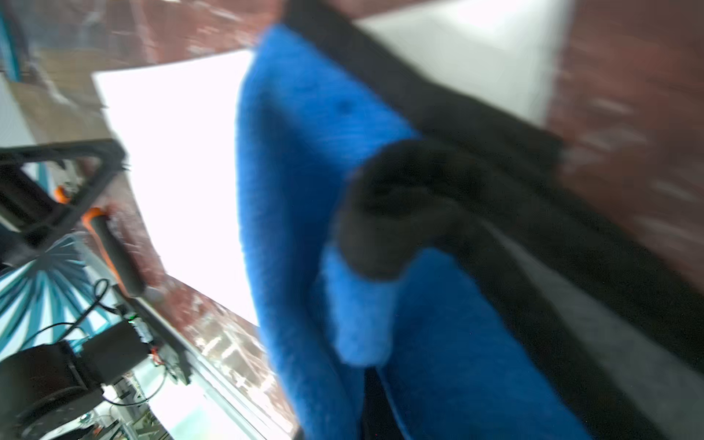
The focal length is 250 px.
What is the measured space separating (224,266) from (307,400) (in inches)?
5.24

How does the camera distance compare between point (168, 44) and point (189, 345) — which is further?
point (189, 345)

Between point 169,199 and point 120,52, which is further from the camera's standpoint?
point 169,199

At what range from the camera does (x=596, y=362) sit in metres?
0.066

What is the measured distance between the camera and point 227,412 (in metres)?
0.298

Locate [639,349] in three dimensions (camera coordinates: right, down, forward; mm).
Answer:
(72, 31, 61)

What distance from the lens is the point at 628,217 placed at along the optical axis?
0.056 meters

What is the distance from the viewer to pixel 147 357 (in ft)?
1.131

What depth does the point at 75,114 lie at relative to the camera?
23.6 centimetres

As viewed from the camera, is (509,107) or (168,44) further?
(168,44)

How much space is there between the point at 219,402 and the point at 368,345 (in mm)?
336

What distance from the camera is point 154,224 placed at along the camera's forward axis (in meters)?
0.220

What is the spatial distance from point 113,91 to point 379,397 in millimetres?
242

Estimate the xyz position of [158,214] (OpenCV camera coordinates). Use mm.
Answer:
(-158, -1, 207)

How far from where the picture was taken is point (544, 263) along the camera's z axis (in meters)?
0.066

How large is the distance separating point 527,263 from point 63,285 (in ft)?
2.533

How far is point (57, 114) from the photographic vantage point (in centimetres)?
26.7

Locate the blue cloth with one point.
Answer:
(297, 152)
